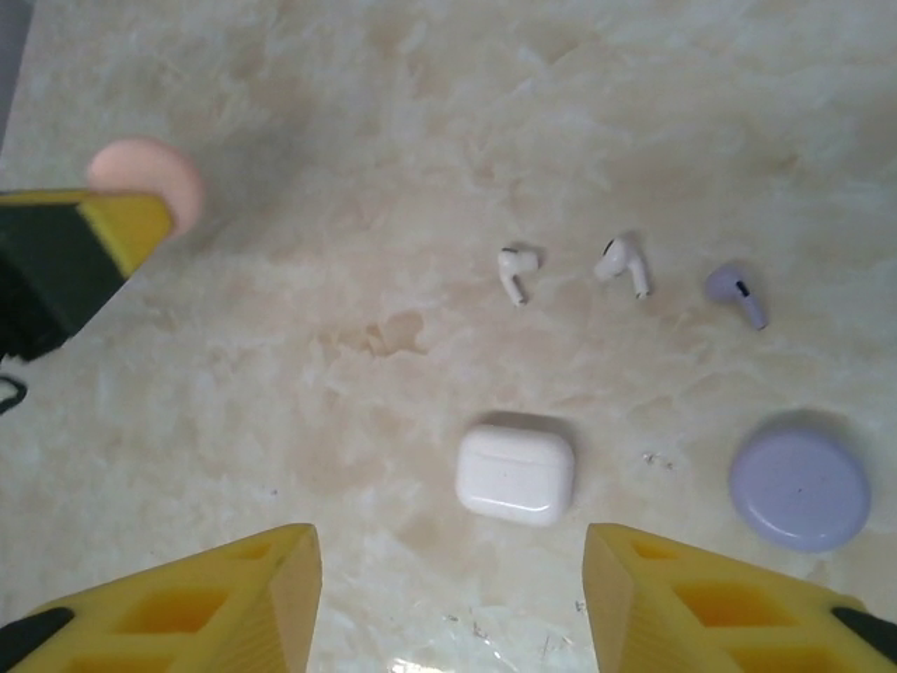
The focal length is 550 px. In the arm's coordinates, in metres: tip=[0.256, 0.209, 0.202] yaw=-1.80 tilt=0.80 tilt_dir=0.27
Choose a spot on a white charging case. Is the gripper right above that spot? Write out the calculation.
White charging case: at (515, 473)
Where the gripper would land: (626, 500)
Gap right in the image ≈ -0.047 m
Gap up in the image ≈ 0.013 m
Image right, in the arm's axes = (cos(yaw), sin(yaw)) = (cos(-1.80), sin(-1.80)) = (-0.227, -0.974)
Image up, in the arm's axes = (-sin(yaw), cos(yaw)) = (0.974, -0.227)
Move = gap right · image right + gap up · image up = -0.047 · (-0.227, -0.974) + 0.013 · (0.974, -0.227) = (0.023, 0.043) m
Target = tip + move = (0.256, 0.209) + (0.023, 0.043) = (0.279, 0.252) m
Distance to move = √(0.023² + 0.043²) = 0.049 m
Lined up (within 0.02 m)? 0.049 ≥ 0.02, so no
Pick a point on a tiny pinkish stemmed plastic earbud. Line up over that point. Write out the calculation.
Tiny pinkish stemmed plastic earbud: at (723, 286)
Where the gripper would land: (626, 500)
Gap right in the image ≈ 0.052 m
Gap up in the image ≈ 0.095 m
Image right, in the arm's axes = (cos(yaw), sin(yaw)) = (cos(-1.80), sin(-1.80)) = (-0.227, -0.974)
Image up, in the arm's axes = (-sin(yaw), cos(yaw)) = (0.974, -0.227)
Move = gap right · image right + gap up · image up = 0.052 · (-0.227, -0.974) + 0.095 · (0.974, -0.227) = (0.081, -0.072) m
Target = tip + move = (0.256, 0.209) + (0.081, -0.072) = (0.337, 0.137) m
Distance to move = √(0.081² + (-0.072)²) = 0.108 m
Already lined up (within 0.02 m)? 0.108 ≥ 0.02, so no
